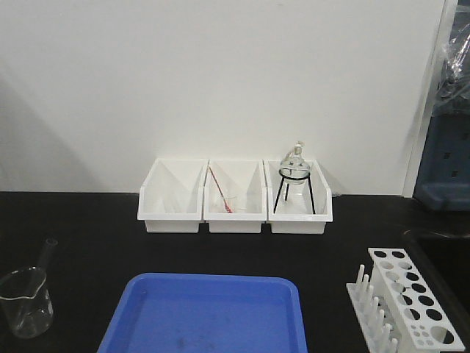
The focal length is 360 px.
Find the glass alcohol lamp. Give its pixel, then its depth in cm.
(295, 172), 94.0 cm
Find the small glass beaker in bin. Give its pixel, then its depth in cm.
(229, 199), 104.3 cm
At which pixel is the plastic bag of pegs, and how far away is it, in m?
(452, 93), 0.875 m
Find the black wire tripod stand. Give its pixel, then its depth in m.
(313, 208), 0.994 m
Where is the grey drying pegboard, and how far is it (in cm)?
(443, 182), 103.8 cm
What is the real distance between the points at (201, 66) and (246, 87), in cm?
13.0
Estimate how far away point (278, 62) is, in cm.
94.2
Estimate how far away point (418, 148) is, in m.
1.02
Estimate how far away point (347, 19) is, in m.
0.90
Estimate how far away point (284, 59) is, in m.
0.94
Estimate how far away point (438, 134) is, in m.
0.98
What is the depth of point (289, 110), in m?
0.99
